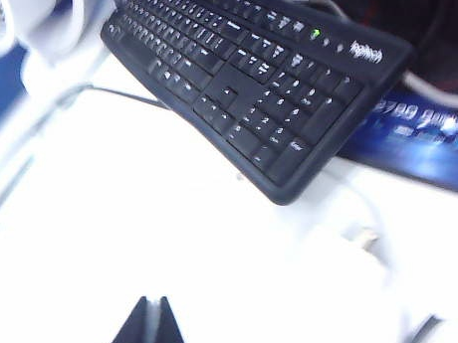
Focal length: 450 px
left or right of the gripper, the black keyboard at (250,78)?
right
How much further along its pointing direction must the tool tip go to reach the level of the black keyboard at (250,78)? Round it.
0.31 m
